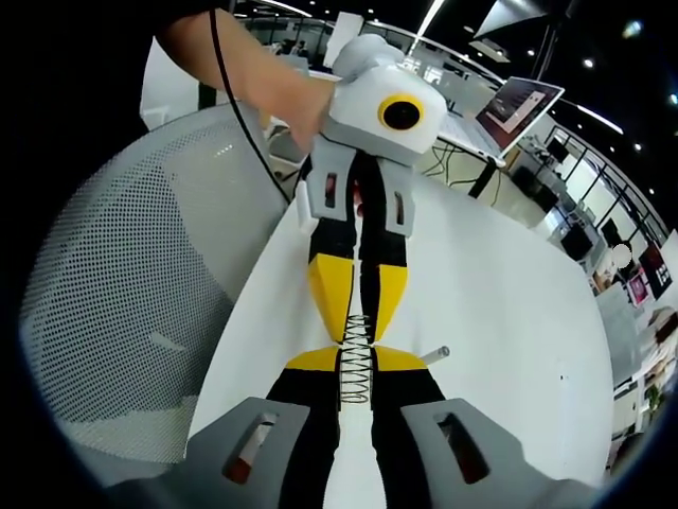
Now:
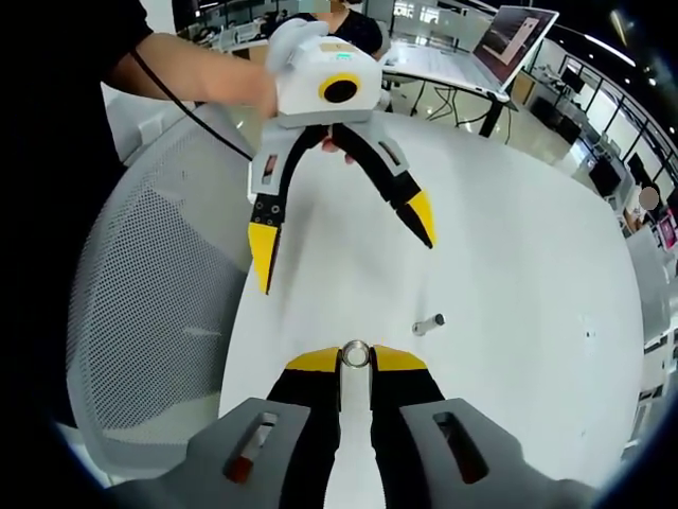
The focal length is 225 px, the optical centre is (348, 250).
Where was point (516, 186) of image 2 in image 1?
[500, 244]
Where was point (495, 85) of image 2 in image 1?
[495, 150]
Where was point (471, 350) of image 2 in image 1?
[462, 390]
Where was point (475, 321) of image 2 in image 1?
[464, 363]
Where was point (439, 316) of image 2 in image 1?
[445, 348]
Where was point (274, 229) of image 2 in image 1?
moved
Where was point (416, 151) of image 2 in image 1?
[414, 201]
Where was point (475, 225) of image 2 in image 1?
[464, 275]
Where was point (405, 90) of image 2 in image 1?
hidden
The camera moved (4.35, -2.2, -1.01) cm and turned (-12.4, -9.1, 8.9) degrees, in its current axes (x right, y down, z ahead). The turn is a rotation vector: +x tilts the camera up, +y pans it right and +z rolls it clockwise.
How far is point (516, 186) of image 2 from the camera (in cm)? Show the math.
Same point in image 1: (500, 244)
Lens distortion: too large to triangulate
Estimated depth: about 36.7 cm
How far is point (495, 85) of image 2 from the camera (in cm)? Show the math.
Same point in image 1: (495, 150)
Lens distortion: too large to triangulate
Estimated depth: about 27.6 cm
